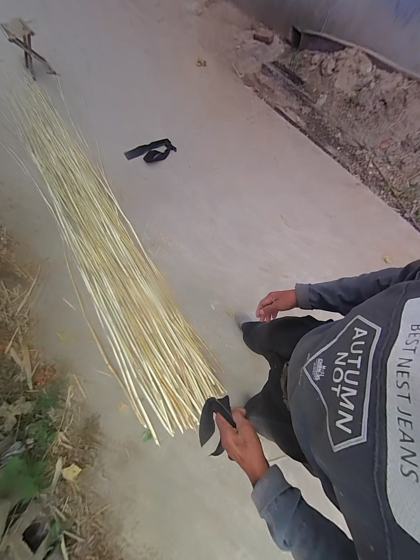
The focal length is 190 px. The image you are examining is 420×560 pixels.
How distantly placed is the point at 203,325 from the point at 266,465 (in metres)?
0.977

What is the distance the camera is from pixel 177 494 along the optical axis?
1.058 meters

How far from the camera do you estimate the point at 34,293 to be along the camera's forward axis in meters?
1.346

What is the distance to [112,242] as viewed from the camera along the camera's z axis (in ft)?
4.699

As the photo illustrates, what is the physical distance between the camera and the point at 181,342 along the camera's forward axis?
1.239m

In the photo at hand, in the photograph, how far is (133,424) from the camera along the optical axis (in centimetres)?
112.0

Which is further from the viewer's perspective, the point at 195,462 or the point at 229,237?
the point at 229,237

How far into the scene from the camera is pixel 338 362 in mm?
263

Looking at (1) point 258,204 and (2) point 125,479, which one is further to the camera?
(1) point 258,204

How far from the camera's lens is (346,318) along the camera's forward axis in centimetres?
29.5

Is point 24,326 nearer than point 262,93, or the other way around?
point 24,326

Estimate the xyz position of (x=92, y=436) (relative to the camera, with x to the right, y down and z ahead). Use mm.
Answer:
(-689, 913, 1111)

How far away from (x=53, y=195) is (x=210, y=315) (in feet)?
5.397

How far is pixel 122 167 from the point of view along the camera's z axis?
5.704 feet

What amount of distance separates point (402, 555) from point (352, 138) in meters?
2.614

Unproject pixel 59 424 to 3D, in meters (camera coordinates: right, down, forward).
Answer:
(-0.882, 0.849, 1.112)

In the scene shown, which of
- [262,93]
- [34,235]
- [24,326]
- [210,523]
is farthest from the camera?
[262,93]

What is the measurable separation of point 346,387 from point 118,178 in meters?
2.110

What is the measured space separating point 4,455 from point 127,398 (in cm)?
62.2

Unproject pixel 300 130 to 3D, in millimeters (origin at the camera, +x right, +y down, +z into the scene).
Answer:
(911, -1514, 1916)

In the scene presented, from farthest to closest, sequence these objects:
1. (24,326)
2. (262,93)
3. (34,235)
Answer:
1. (262,93)
2. (34,235)
3. (24,326)

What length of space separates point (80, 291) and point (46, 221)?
26.71 inches

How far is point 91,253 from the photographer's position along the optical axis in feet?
4.664
